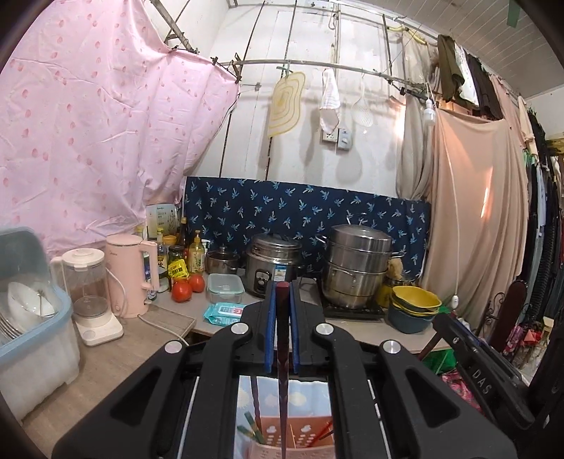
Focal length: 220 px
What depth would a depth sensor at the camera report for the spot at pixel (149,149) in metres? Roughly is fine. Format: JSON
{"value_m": 0.8}
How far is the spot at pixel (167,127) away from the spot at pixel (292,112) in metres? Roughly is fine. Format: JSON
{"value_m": 0.6}
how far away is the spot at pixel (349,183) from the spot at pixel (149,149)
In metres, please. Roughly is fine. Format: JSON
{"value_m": 1.1}
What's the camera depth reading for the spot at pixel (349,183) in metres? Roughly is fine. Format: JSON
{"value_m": 1.2}
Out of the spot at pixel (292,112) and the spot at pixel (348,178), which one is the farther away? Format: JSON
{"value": "spot at pixel (348,178)"}
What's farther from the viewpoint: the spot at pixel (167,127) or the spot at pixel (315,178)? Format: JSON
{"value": "spot at pixel (315,178)"}
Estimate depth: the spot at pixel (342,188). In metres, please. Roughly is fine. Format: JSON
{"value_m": 1.2}
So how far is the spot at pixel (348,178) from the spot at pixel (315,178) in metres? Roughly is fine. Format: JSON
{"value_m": 0.2}
